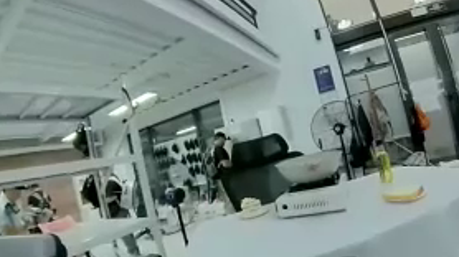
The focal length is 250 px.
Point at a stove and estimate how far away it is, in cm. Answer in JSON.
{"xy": [311, 201], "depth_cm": 89.7}
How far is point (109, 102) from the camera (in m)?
1.657
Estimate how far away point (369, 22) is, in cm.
400.9
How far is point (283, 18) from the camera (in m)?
4.450
